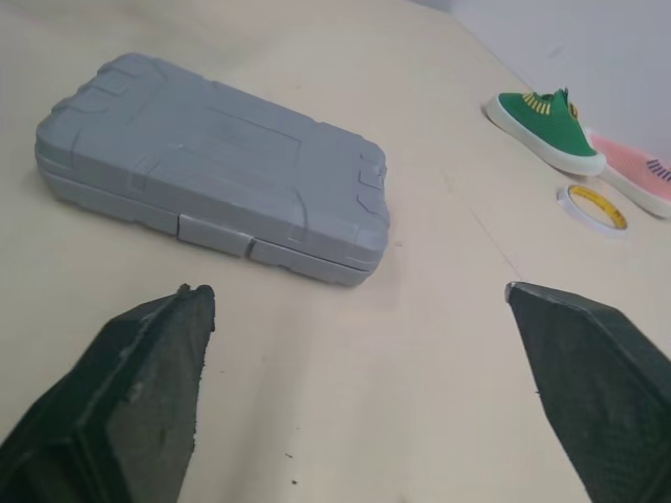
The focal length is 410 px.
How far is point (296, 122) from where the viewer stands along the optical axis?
0.278 meters

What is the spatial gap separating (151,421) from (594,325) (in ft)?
0.241

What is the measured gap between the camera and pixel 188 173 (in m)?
0.209

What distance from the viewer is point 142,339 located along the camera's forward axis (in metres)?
0.066

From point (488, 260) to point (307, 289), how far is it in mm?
164

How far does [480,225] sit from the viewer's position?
1.186 feet

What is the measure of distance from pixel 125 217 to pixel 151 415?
179 millimetres

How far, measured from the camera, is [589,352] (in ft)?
0.227

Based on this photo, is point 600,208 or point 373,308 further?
point 600,208

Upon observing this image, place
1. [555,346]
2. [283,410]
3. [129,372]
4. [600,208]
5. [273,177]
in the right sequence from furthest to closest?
[600,208]
[273,177]
[283,410]
[555,346]
[129,372]

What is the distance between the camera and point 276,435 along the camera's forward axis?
0.183 meters

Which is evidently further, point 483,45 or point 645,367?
point 483,45

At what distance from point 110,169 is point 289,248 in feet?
0.318

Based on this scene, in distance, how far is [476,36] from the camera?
834 millimetres

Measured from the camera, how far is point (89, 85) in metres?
0.222

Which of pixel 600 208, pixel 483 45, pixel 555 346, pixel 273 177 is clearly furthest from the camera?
pixel 483 45

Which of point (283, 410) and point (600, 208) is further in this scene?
point (600, 208)

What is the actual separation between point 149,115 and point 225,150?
4.5 cm

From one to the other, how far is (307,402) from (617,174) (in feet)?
1.836

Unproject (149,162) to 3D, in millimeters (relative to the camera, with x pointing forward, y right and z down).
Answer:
(204, -93, -43)

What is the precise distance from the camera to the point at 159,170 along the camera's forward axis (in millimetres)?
203

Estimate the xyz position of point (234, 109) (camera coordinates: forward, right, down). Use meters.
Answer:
(0.261, -0.065, -0.089)

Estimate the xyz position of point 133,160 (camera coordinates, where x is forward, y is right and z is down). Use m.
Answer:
(0.201, -0.099, -0.044)
